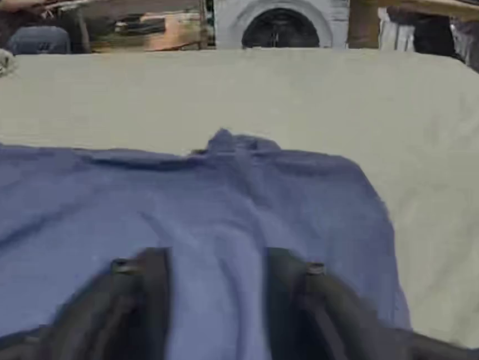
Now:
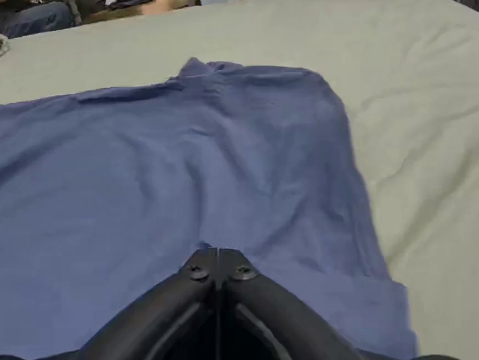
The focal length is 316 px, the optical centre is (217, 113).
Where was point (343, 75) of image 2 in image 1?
[376, 162]
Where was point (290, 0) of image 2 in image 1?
[316, 62]
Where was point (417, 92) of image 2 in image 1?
[449, 187]
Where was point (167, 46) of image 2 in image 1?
[188, 100]
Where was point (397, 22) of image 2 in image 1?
[422, 95]
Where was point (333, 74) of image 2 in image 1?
[366, 159]
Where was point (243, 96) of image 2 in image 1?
[280, 185]
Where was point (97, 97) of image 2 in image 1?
[114, 158]
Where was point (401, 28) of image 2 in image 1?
[427, 104]
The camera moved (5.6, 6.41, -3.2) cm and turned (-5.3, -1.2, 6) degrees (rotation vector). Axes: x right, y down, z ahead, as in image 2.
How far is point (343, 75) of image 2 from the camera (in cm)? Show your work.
Same point in image 1: (376, 162)
Lens distortion: too large to triangulate
Depth ≈ 45.4 cm
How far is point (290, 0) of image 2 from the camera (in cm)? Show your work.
Same point in image 1: (316, 62)
Lens distortion: too large to triangulate
Depth ≈ 89.8 cm
